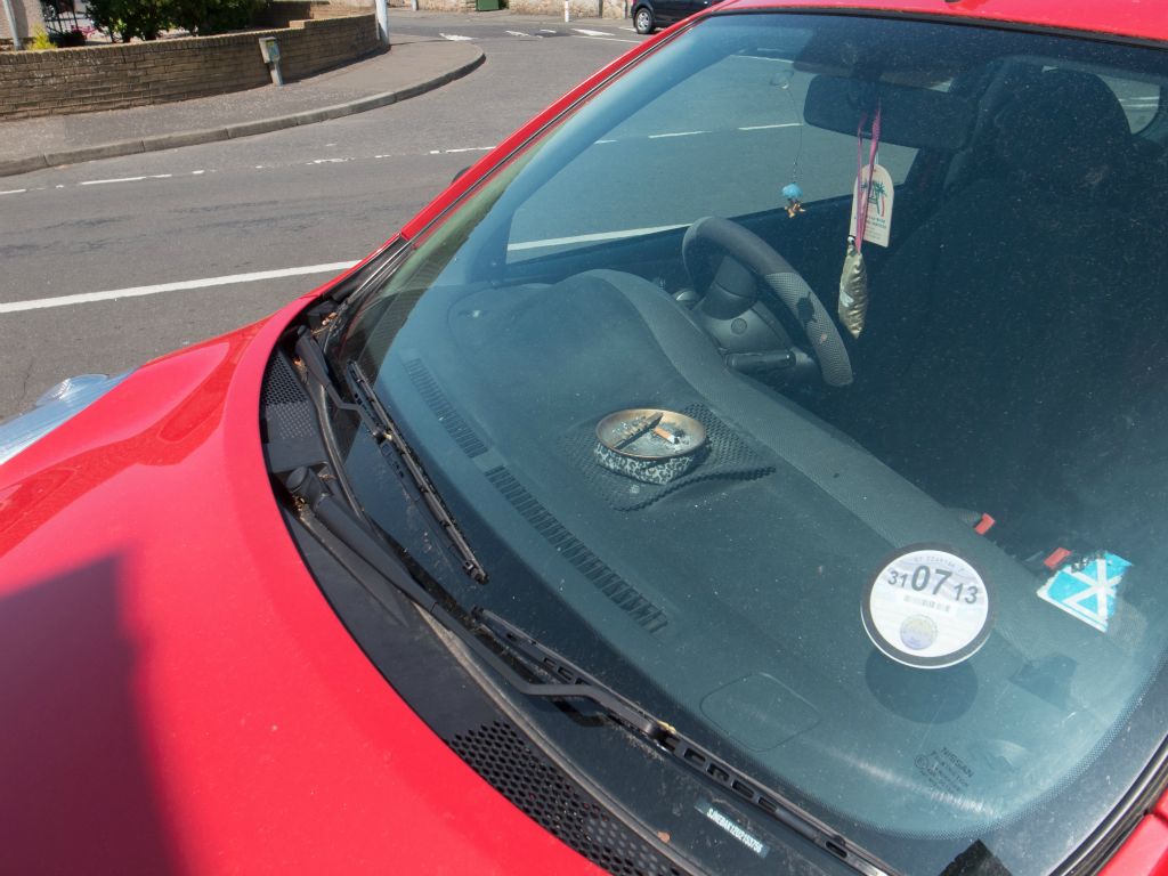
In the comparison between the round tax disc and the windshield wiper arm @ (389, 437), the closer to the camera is the round tax disc.
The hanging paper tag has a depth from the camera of 1.44 metres.
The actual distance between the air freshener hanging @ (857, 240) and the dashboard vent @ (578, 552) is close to 0.46 metres.
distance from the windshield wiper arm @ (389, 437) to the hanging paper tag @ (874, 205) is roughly 0.51 metres
